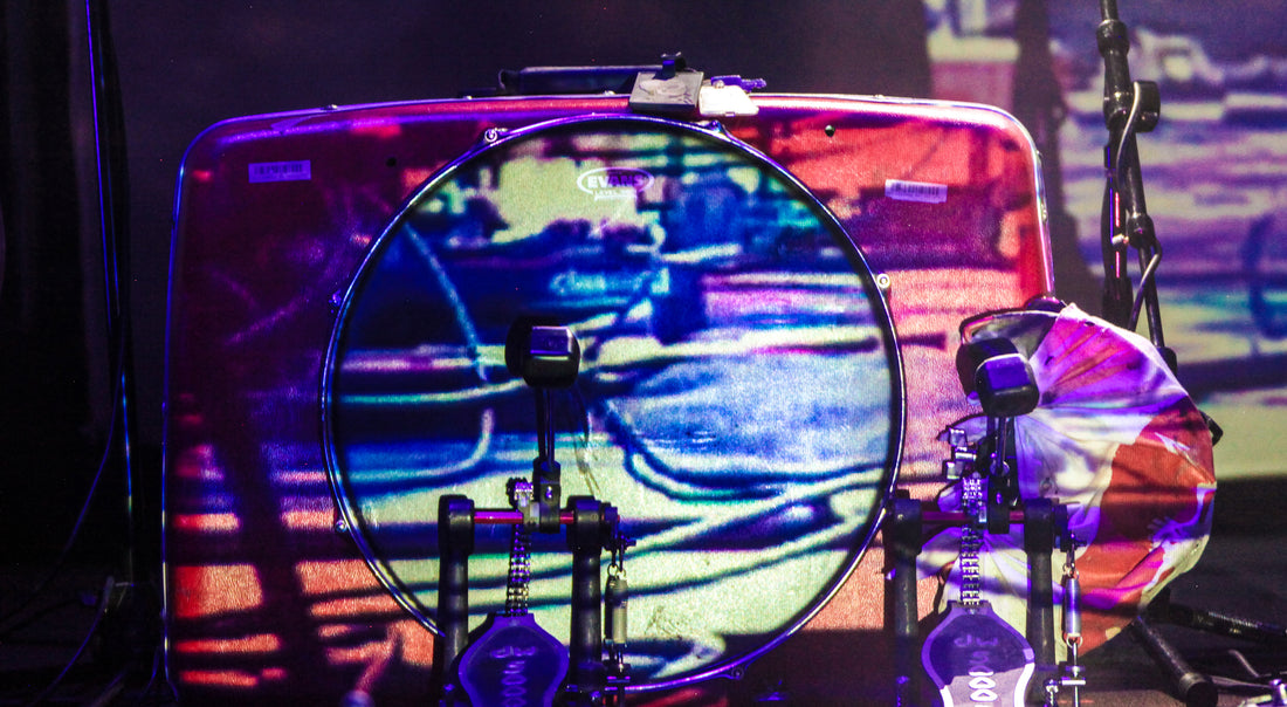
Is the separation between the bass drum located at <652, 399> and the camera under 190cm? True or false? True
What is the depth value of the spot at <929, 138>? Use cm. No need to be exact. 95
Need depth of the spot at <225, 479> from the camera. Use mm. 938
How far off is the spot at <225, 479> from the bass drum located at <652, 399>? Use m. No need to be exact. 0.31
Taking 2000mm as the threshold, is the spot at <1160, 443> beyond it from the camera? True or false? False
